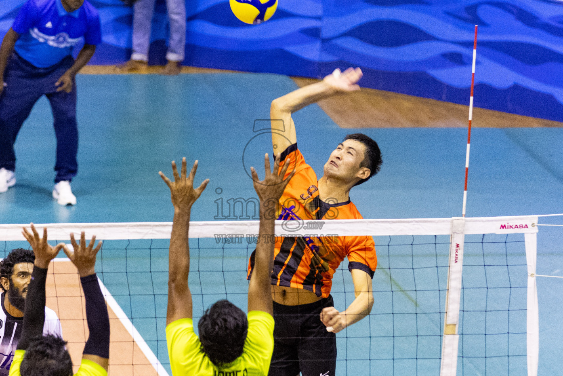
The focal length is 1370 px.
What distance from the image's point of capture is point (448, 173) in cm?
1963

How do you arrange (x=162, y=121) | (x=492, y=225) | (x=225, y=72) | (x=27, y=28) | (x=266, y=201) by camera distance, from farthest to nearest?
(x=225, y=72), (x=162, y=121), (x=27, y=28), (x=492, y=225), (x=266, y=201)

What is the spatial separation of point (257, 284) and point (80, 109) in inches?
643

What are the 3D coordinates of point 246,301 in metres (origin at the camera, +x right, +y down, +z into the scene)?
(-0.33, 1.06, 12.80)

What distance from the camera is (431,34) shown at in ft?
82.3

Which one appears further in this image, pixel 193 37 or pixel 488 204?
pixel 193 37

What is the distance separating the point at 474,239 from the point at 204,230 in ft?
26.8

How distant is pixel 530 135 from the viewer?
2293 cm

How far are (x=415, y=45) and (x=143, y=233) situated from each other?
1763 cm

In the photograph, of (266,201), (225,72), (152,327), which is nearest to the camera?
(266,201)

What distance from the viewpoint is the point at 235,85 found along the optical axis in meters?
26.1

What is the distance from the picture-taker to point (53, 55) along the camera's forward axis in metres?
16.1

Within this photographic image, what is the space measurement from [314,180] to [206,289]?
175 inches

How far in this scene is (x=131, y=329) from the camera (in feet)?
39.1

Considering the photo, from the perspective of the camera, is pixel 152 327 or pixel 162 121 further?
pixel 162 121

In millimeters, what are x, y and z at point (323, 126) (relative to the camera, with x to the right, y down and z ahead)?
(698, -1012, 22686)

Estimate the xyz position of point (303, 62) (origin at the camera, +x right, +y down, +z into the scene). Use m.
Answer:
(0.44, -2.52, 27.49)

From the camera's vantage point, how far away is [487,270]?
47.5 ft

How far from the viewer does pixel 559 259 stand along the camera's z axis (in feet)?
49.4

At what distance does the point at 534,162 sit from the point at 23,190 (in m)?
7.97

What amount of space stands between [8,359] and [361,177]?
2.59m

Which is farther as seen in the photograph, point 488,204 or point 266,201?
point 488,204

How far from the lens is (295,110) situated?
897 cm
